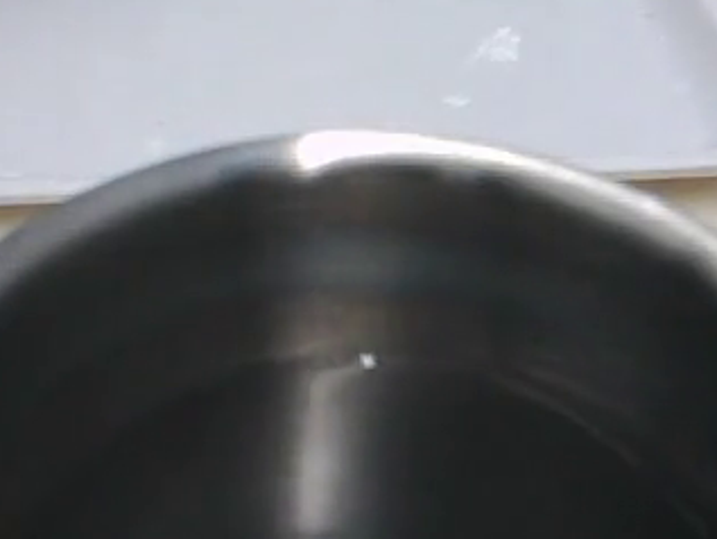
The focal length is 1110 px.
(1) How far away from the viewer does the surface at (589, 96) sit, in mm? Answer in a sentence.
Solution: As far as I can tell, the surface at (589, 96) is 322 mm from the camera.
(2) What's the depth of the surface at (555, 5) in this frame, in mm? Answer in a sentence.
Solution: The camera sees the surface at (555, 5) at a depth of 364 mm.
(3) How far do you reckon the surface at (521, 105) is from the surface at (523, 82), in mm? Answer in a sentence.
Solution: Measured point to point, the surface at (521, 105) and the surface at (523, 82) are 13 mm apart.
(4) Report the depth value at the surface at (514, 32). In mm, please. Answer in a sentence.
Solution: In camera coordinates, the surface at (514, 32) has a depth of 351 mm.
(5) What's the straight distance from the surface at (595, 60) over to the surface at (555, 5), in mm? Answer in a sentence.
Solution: The real-world distance between the surface at (595, 60) and the surface at (555, 5) is approximately 36 mm.
